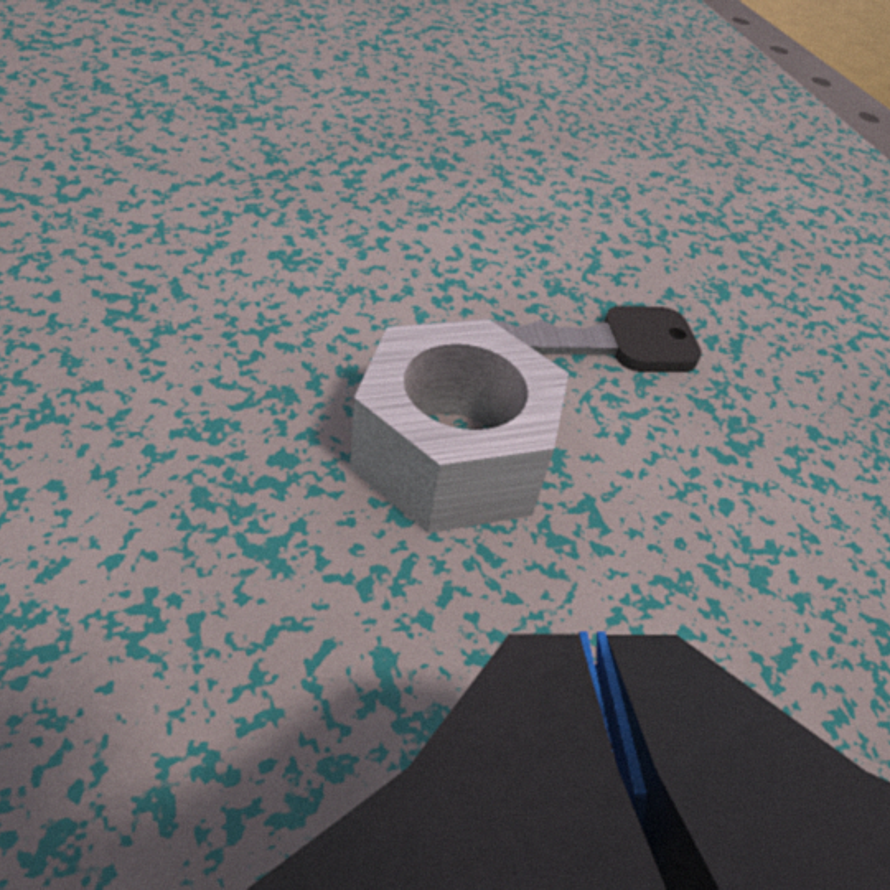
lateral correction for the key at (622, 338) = right
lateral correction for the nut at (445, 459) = left
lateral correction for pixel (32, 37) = left
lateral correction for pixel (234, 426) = left
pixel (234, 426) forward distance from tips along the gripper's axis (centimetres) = 6
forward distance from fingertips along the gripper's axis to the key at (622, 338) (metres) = 0.10
